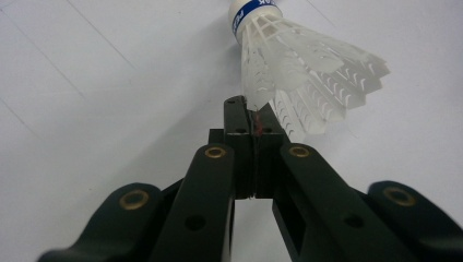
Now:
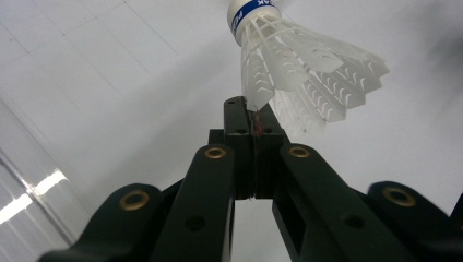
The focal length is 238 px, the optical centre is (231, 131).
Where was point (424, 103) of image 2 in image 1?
out of view
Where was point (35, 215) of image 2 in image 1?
out of view
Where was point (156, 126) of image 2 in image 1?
[93, 187]
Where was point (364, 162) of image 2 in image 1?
hidden
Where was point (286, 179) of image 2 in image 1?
on the gripper
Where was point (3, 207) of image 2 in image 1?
out of view
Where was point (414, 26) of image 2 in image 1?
out of view
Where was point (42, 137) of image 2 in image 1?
out of view
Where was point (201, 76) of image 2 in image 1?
[166, 101]
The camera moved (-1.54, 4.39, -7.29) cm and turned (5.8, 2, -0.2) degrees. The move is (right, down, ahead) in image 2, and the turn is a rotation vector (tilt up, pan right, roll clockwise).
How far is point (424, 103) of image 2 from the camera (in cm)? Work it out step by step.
Same point in image 1: out of view, so can't triangulate
Estimated depth ≈ 24.3 cm
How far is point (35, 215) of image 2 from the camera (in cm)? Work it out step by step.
Same point in image 1: out of view, so can't triangulate
Estimated depth ≈ 15.3 cm
